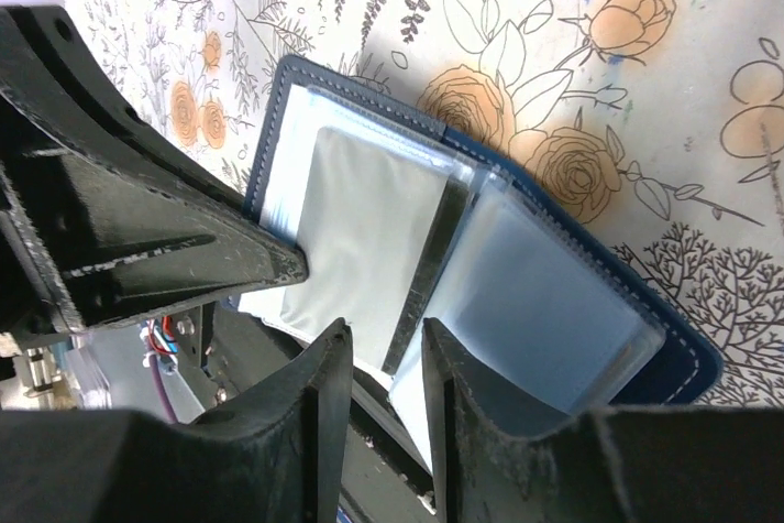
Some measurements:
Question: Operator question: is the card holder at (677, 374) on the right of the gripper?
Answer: Yes.

